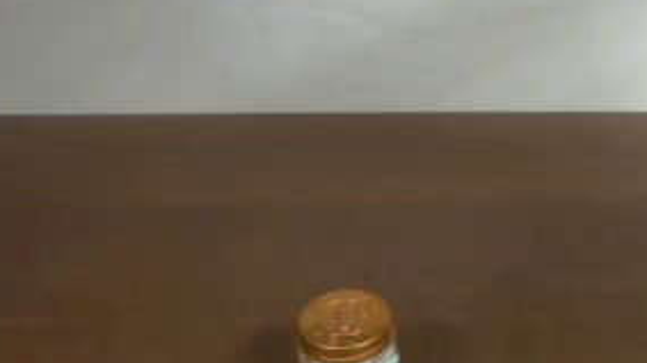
Measured from the camera, the farther of the surface at (165,186) and the surface at (35,39) is the surface at (35,39).
The additional distance from the camera to the surface at (625,128), beyond the surface at (515,297), is 18.2 cm.
In this image, the depth of the surface at (147,108) is roughly 66.4 cm.
The scene depth at the surface at (364,249) is 44.9 cm.
The scene depth at the surface at (120,144) is 61.1 cm.
